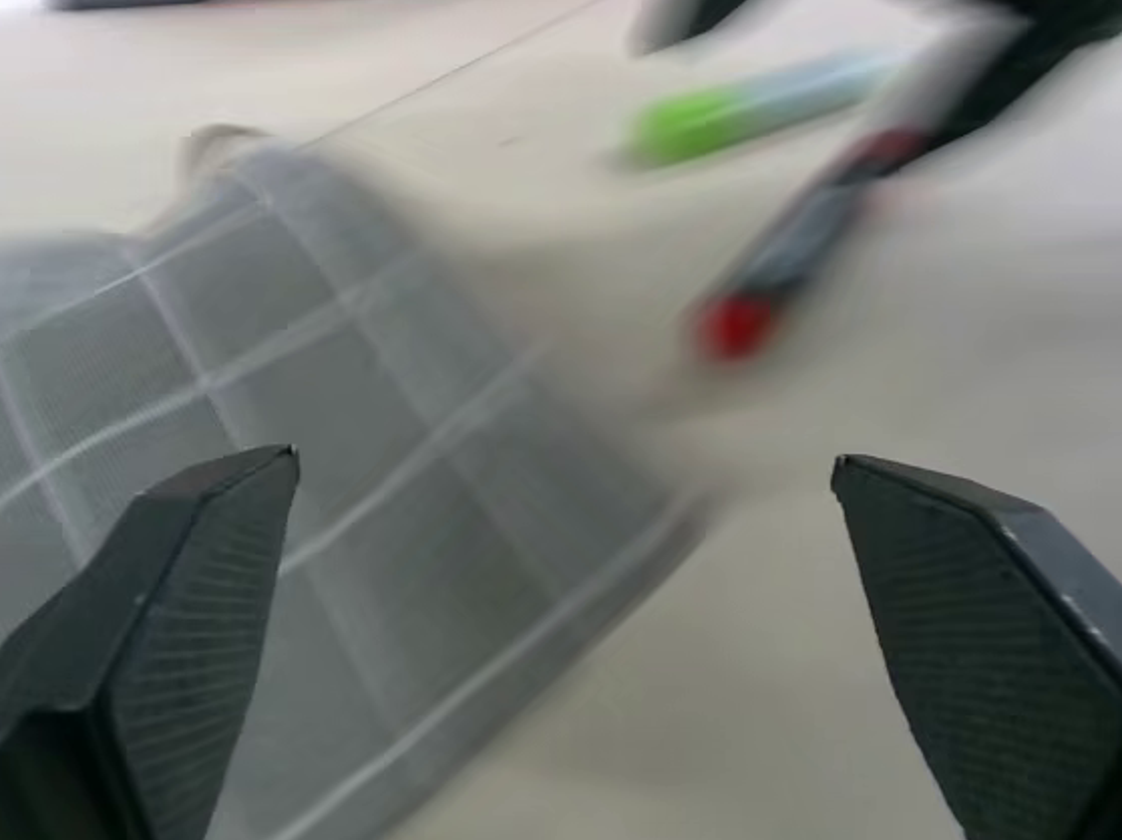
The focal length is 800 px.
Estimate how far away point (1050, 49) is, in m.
0.183
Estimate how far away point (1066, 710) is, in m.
0.061
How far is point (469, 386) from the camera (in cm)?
20.8
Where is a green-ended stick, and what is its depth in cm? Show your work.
Location: (734, 107)
Edges: (754, 77), (769, 134)
Apparent size = √((769 - 754)² + (134 - 77)²) = 59 px
Actual size ≈ 2.3 cm
Distance from the camera = focal length × actual size / apparent size = 800 × 2.3 / 59 = 31.2 cm
